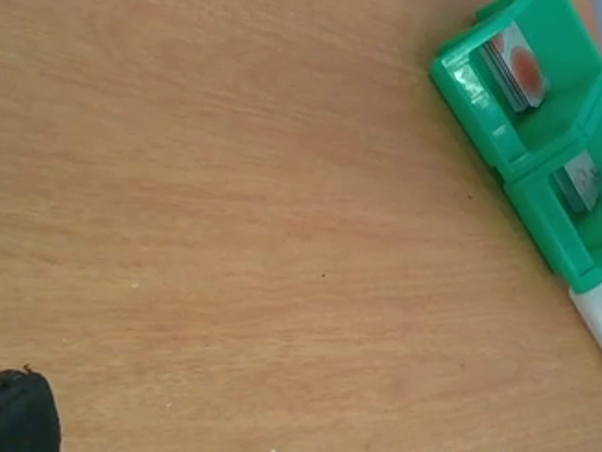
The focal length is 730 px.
(1) Guess how far the spot at 222,329 is from the lens. Measure in mm. Leave out the unit.
Solution: 401
(2) Depth estimate for the spot at 237,21, please. Measure in mm. Leave out the unit.
Solution: 463
(3) If I'm looking through this camera, how far away is the spot at 283,262 in mm? Leave out the unit.
Solution: 439
(4) Tell me the distance from the viewpoint to the spot at 525,23. Measure in mm. Leave out the unit.
Solution: 663
(5) Work out whether the spot at 135,366 or the spot at 540,72 is the more distant one.
Solution: spot at 540,72
(6) Where along the depth axis is the spot at 168,427, counting from the camera in mm? Leave out the unit.
Solution: 368
(7) how far the spot at 237,21 from the spot at 135,366
Measure in mm. Leave out the unit.
Solution: 225
